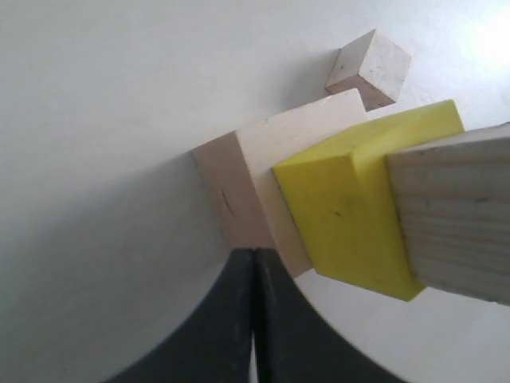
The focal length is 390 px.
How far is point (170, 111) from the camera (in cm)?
25.4
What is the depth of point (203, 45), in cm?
26.6
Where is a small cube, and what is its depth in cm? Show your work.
Pixel: (372, 65)
Edges: (339, 55), (401, 84)
Apparent size = √((401 − 339)² + (84 − 55)²) = 68 px
Actual size ≈ 5.2 cm
Depth = focal length × actual size / apparent size = 390 × 5.2 / 68 = 29.8 cm
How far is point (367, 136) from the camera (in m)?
0.154
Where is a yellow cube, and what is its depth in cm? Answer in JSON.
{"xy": [335, 187], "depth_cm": 14.9}
